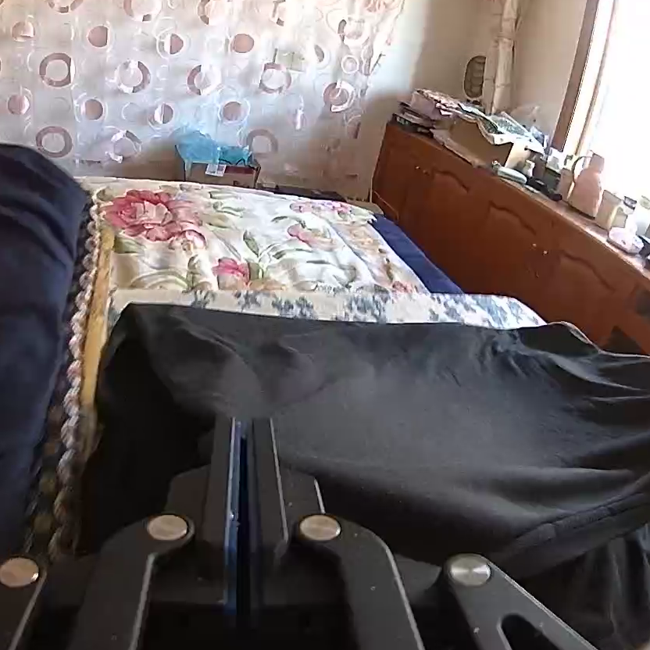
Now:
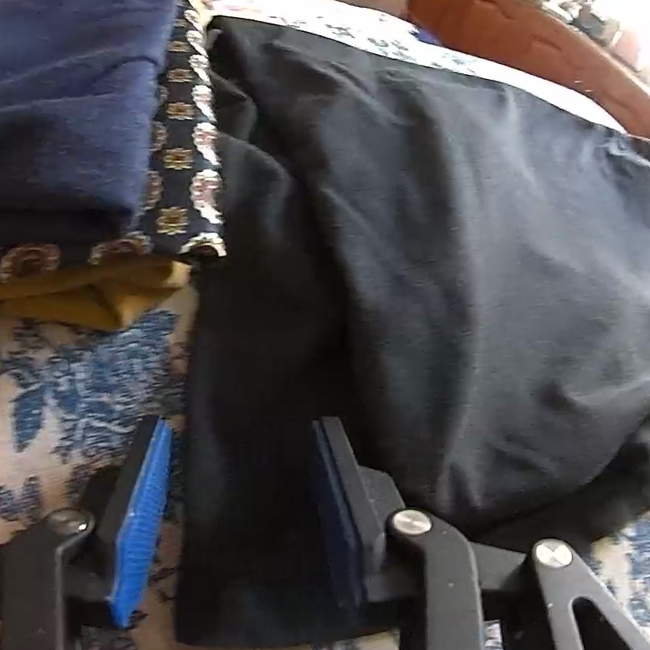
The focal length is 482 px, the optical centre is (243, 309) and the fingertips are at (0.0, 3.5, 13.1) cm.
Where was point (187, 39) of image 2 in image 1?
[64, 402]
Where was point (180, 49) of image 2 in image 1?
[56, 416]
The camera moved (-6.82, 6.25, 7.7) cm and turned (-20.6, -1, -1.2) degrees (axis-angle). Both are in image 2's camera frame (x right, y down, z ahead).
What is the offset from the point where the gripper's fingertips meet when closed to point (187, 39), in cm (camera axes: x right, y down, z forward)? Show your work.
Same point in image 1: (64, 402)
Lens distortion: too large to triangulate
Depth ≈ 16.3 cm
Right of the camera ≈ -2.2 cm
Down from the camera ≈ -10.4 cm
Offset = (right, down, depth) - fingertips = (-2.2, -10.4, 16.3) - (0.0, 3.5, 13.1) = (-2.2, -13.9, 3.2) cm
If I closed now, would that point be between the fingertips? no
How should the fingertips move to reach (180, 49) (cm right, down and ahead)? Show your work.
Same point in image 1: (56, 416)
Lens distortion: too large to triangulate
Depth ≈ 15.8 cm
Right of the camera ≈ -2.3 cm
Down from the camera ≈ -9.6 cm
Offset = (right, down, depth) - fingertips = (-2.3, -9.6, 15.8) - (0.0, 3.5, 13.1) = (-2.3, -13.1, 2.7) cm
If I closed now, would that point be between the fingertips? no
